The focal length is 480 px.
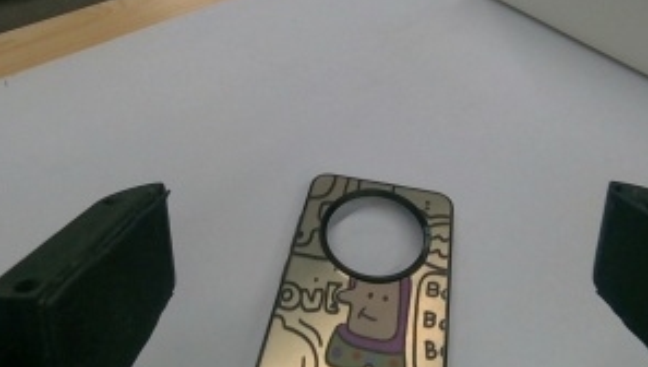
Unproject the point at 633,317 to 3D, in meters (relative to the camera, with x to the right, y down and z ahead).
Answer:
(0.056, 0.024, 0.084)

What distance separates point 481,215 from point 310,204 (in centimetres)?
9.5

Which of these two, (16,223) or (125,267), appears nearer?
(125,267)

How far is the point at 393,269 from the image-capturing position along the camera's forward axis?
0.241 meters

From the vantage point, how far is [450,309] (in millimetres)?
228

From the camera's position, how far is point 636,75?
0.345m

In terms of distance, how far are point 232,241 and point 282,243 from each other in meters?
0.026

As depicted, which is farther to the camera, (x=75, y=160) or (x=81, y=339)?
(x=75, y=160)

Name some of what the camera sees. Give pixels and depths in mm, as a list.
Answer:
- card [358,315]: 213 mm

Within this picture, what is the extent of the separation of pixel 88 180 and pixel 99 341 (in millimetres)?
230

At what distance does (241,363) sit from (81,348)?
154 millimetres

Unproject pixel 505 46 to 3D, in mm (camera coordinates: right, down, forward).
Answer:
(142, -107, 366)

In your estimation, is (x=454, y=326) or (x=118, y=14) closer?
(x=454, y=326)

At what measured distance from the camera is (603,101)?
326 millimetres

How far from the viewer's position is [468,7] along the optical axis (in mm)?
402

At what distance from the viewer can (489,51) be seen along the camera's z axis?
0.361 metres

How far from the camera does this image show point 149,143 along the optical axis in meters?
0.295

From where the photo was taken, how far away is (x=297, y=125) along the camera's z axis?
0.306m
